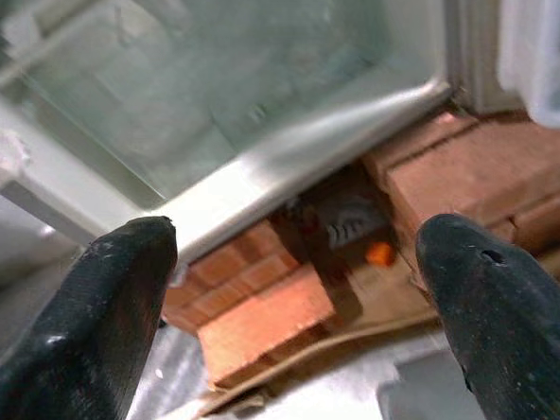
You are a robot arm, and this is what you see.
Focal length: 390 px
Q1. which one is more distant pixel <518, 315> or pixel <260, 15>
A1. Pixel <260, 15> sits farther back.

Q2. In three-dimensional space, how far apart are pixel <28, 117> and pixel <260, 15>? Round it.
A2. Approximately 25 centimeters.

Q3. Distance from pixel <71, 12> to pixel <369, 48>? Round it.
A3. Just about 33 centimeters.

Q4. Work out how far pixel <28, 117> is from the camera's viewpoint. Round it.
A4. Pixel <28, 117> sits about 37 centimeters away.

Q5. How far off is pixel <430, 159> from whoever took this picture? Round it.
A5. About 45 centimeters from the camera.

